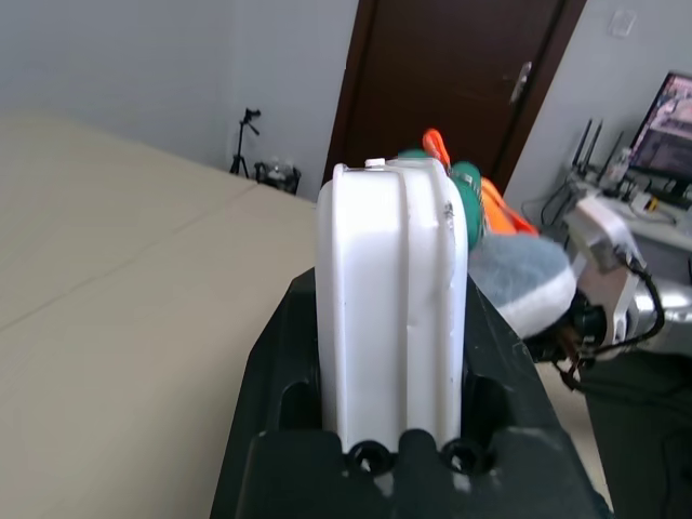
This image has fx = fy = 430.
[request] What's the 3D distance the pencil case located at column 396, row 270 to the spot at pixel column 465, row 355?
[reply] 2.2cm
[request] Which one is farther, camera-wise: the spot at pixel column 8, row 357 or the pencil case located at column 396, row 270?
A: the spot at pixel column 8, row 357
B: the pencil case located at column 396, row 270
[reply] A
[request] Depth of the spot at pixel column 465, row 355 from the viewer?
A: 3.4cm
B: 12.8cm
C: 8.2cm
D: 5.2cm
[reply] C
